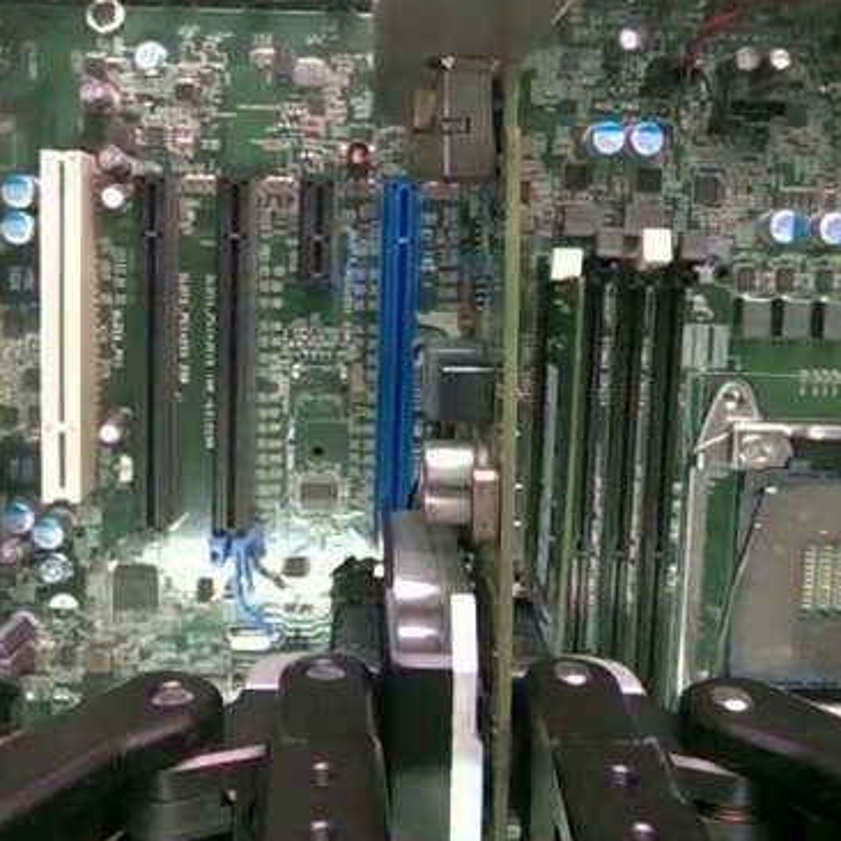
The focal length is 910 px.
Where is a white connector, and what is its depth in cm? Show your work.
Pixel: (65, 219)
Edges: (66, 152), (70, 499)
Apparent span = √((70 - 66)² + (499 - 152)²) = 347 px
Real span ≈ 8.4 cm
Distance = focal length · real span / apparent span = 910 · 8.4 / 347 = 22.0 cm
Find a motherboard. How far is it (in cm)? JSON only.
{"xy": [207, 276], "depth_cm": 23.0}
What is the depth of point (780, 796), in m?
0.09
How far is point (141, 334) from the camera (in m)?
0.23
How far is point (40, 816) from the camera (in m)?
0.08
